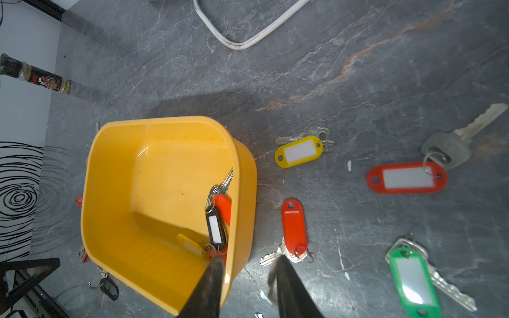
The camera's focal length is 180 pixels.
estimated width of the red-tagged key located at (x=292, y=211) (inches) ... 0.9
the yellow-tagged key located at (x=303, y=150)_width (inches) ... 0.9
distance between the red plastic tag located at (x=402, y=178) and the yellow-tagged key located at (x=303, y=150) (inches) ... 3.2
